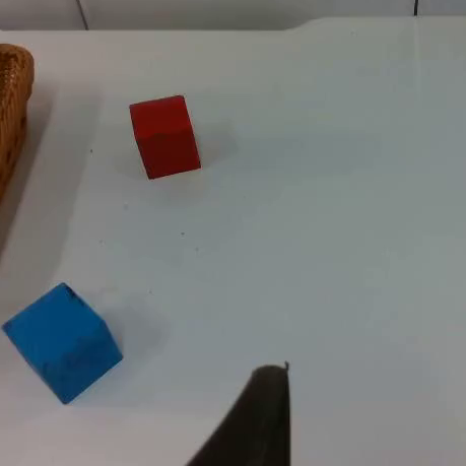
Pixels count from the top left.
### Looking at this image, is the red cube located at 164,135 placed to the right or the left of the blue cube located at 58,334?
Right

### Going from the red cube located at 164,135 to the brown wicker basket located at 13,65, what are the camera-frame left/right, up/down and forward/back distances?
Left by 15.3 centimeters, up by 7.4 centimeters and forward by 5.2 centimeters

### Quick check: is the red cube located at 164,135 more than 10 centimeters wide? Reply YES or NO.
NO

### With respect to the picture, does the red cube located at 164,135 head down or up to reach the blue cube located at 58,334?
Down

